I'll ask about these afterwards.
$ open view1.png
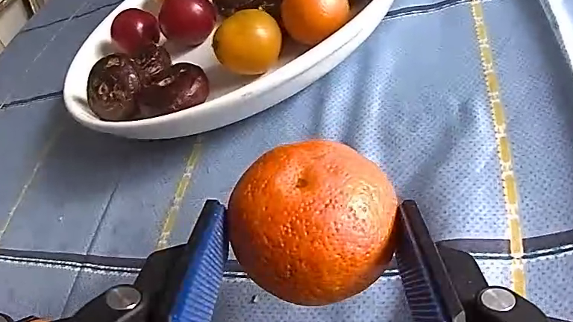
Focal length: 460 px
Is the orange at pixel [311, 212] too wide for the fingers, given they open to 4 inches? No
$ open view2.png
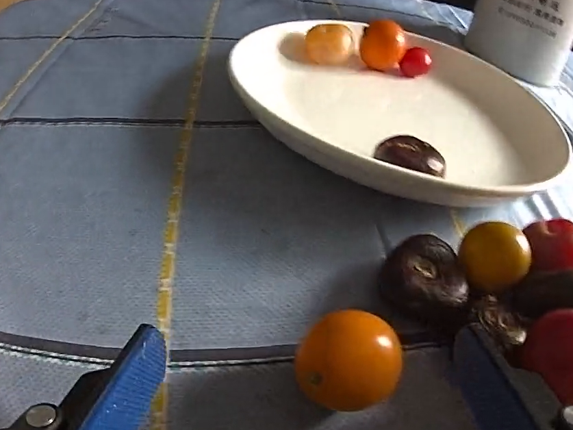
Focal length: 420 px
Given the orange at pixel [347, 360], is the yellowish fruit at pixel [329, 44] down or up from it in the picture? Up
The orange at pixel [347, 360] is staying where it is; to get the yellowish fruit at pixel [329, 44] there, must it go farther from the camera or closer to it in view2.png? Closer
